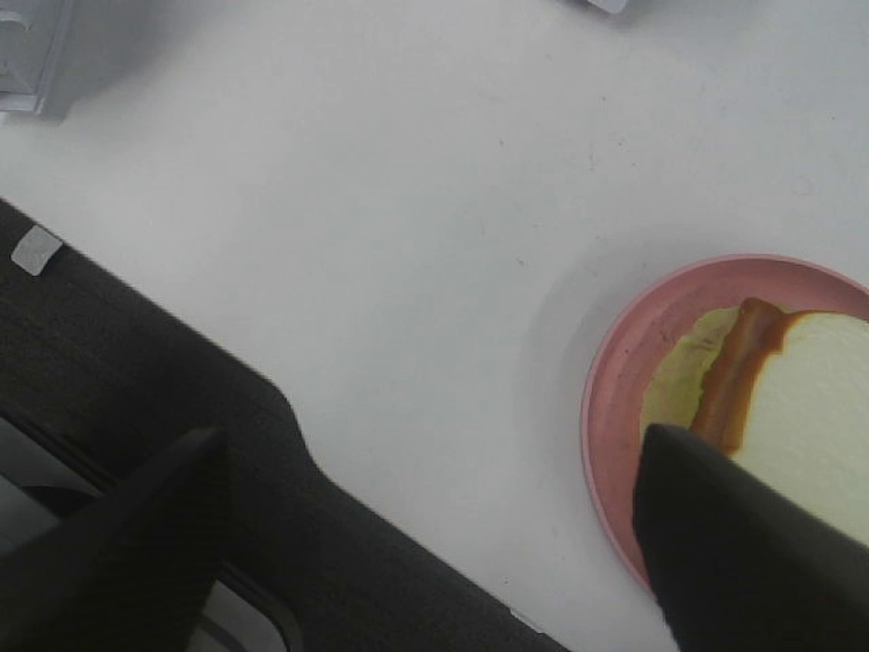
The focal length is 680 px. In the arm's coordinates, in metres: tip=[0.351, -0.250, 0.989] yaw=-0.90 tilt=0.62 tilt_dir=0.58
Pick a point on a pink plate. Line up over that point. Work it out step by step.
Pink plate: pixel (627, 375)
Where the gripper would land: (393, 475)
Gap right in the image ≈ 0.124 m
Gap up in the image ≈ 0.052 m
Image right, in the arm's axes = (cos(yaw), sin(yaw)) = (cos(-0.90), sin(-0.90)) = (0.622, -0.783)
Image up, in the arm's axes = (-sin(yaw), cos(yaw)) = (0.783, 0.622)
Move = gap right × image right + gap up × image up = 0.124 × (0.622, -0.783) + 0.052 × (0.783, 0.622) = (0.118, -0.065) m
New position = tip + move = (0.351, -0.250) + (0.118, -0.065) = (0.469, -0.315) m
Length of the move = √(0.118² + (-0.065)²) = 0.135 m
Lined up before the move (within 0.02 m)? 0.135 ≥ 0.02, so no
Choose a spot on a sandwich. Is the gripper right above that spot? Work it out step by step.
Sandwich: pixel (782, 400)
Where the gripper would land: (393, 475)
Gap right in the image ≈ 0.182 m
Gap up in the image ≈ 0.036 m
Image right, in the arm's axes = (cos(yaw), sin(yaw)) = (cos(-0.90), sin(-0.90)) = (0.622, -0.783)
Image up, in the arm's axes = (-sin(yaw), cos(yaw)) = (0.783, 0.622)
Move = gap right × image right + gap up × image up = 0.182 × (0.622, -0.783) + 0.036 × (0.783, 0.622) = (0.141, -0.120) m
New position = tip + move = (0.351, -0.250) + (0.141, -0.120) = (0.492, -0.370) m
Length of the move = √(0.141² + (-0.120)²) = 0.185 m
Lined up (within 0.02 m)? 0.185 ≥ 0.02, so no
